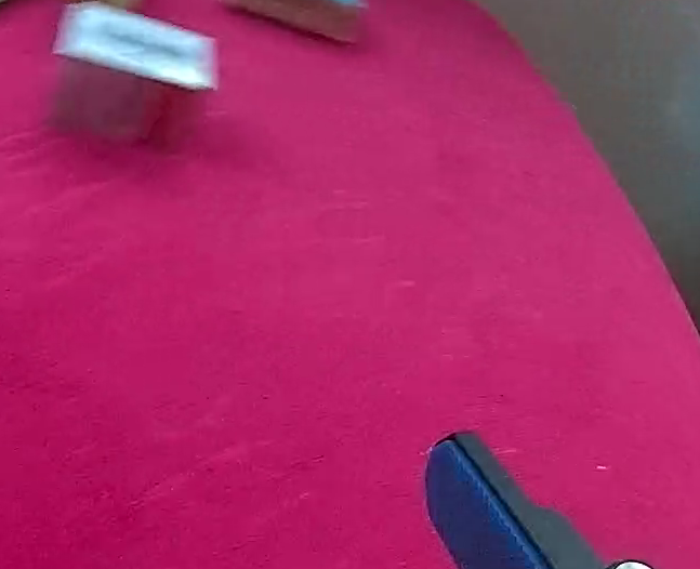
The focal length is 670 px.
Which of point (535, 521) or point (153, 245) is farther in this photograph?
point (153, 245)

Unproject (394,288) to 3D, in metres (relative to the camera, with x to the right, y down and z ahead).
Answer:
(0.017, 0.002, 0.253)

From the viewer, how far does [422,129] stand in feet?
1.121

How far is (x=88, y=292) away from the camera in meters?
0.179

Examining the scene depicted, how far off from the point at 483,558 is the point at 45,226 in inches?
6.06

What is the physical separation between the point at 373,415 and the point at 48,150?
138mm

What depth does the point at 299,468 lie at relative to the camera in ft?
0.606

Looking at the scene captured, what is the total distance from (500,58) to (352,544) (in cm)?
40.1

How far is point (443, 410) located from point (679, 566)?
148 millimetres

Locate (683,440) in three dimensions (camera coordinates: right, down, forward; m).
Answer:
(0.177, 0.079, 0.307)

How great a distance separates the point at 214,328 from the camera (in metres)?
0.197

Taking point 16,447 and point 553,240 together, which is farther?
point 553,240

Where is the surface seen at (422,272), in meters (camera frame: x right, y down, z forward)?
(0.029, -0.005, 0.268)

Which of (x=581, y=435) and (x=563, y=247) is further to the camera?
(x=563, y=247)

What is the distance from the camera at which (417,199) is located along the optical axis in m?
0.297

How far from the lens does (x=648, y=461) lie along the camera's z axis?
0.280 metres

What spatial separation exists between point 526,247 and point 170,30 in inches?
7.75

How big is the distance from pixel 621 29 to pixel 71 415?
676 millimetres

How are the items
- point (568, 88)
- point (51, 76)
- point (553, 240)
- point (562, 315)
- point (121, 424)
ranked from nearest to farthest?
point (121, 424)
point (51, 76)
point (562, 315)
point (553, 240)
point (568, 88)

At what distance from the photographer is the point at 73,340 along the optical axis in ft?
0.551

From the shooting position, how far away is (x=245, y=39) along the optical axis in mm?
307

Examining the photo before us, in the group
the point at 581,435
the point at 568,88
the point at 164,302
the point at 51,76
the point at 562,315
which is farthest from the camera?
the point at 568,88

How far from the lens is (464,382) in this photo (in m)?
0.244
